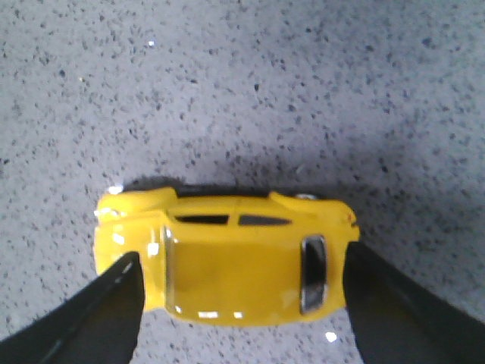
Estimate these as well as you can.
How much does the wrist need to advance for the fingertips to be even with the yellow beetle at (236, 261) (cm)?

0.7cm

